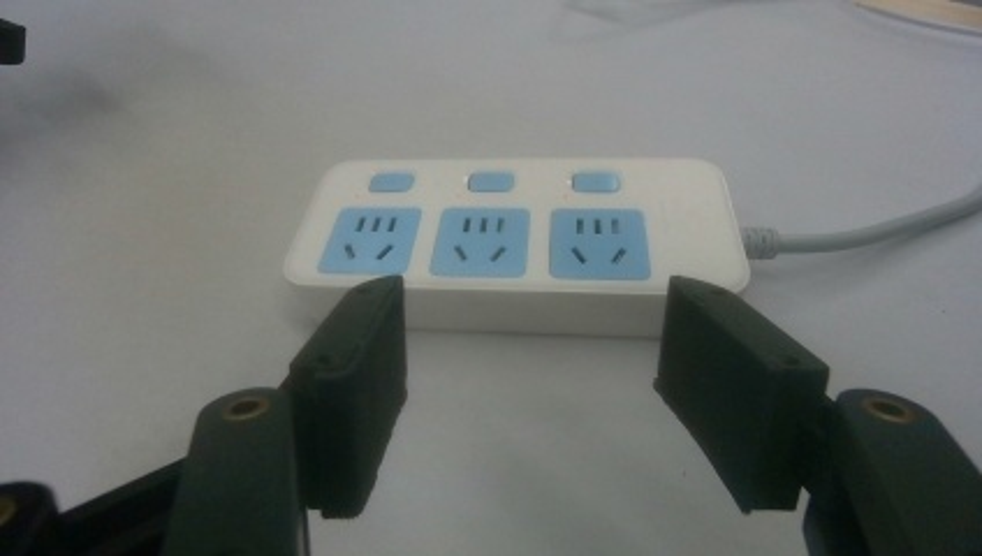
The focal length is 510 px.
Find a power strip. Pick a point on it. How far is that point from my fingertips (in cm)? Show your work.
Where the fingertips would meet: at (530, 307), depth ≈ 11.2 cm
Power strip: at (533, 244), depth ≈ 18.3 cm
Ahead = object depth − fingertip depth = 18.3 − 11.2 = 7.1 cm
Right of the fingertips ≈ 0.7 cm
Down from the fingertips ≈ -1.9 cm
Straight-line distance = √(ahead² + right² + down²) = √(7.1² + 0.7² + (-1.9)²) = 7.4 cm
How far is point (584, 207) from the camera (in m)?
0.193
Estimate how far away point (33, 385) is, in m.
0.198
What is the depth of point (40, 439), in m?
0.184
